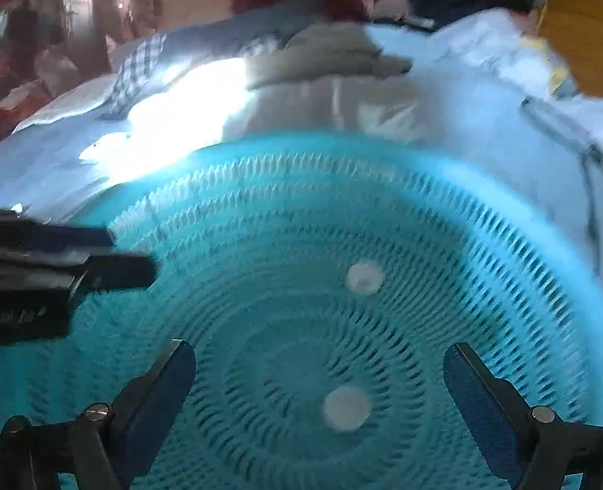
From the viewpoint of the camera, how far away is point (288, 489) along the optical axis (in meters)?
0.163

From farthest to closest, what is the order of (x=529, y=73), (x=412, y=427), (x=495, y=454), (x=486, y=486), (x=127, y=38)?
(x=127, y=38) > (x=529, y=73) > (x=412, y=427) > (x=486, y=486) > (x=495, y=454)

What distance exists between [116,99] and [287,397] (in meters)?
0.786

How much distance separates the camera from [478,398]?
0.080m

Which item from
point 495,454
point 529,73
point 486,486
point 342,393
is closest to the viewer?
point 495,454

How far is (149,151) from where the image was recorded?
524 millimetres

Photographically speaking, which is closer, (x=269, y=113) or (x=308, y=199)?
(x=308, y=199)

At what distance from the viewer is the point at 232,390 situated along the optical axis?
21.1cm

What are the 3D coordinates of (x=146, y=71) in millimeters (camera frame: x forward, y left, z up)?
(617, 357, 394)

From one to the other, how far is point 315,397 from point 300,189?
0.540 ft

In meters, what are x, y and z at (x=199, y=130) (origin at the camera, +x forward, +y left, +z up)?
(0.495, 0.166, 0.185)

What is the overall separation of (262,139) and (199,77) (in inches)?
19.04

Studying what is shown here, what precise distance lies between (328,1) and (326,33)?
79.6 centimetres

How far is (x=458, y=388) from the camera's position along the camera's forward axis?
94mm

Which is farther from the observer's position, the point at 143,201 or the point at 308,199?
the point at 308,199

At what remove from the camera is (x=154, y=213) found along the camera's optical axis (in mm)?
241

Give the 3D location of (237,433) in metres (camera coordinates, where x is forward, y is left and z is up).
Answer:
(0.193, 0.044, -0.125)

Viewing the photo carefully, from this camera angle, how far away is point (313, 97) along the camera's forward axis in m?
0.491

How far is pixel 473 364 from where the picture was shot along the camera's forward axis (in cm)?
8.8

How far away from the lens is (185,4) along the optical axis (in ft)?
4.080

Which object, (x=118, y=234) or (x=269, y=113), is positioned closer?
(x=118, y=234)

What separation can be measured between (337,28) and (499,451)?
0.903 metres

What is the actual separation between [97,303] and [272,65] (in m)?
0.593
